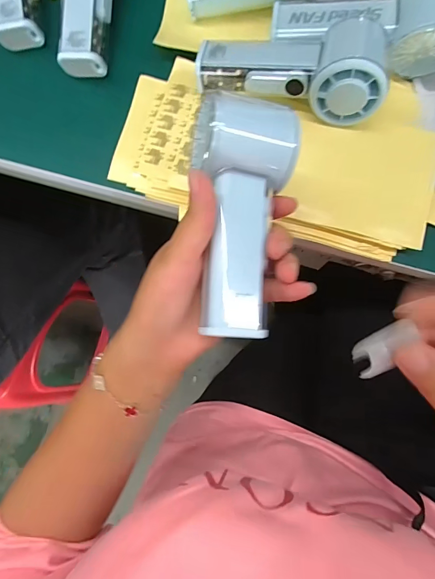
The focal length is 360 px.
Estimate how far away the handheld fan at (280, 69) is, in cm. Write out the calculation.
Edge pixels: (200, 90), (387, 60)
True span ≈ 15.7 cm
Span in the image = √((387 − 200)² + (90 − 60)²) = 189 px
Distance = focal length × true span / span in the image = 360 × 15.7 / 189 = 29.9 cm
